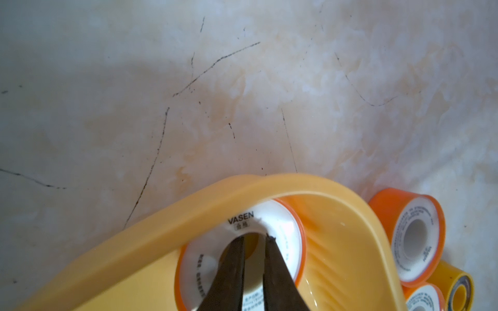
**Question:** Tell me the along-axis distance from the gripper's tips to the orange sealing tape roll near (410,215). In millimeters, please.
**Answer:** 39

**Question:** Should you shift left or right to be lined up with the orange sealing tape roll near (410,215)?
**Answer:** right

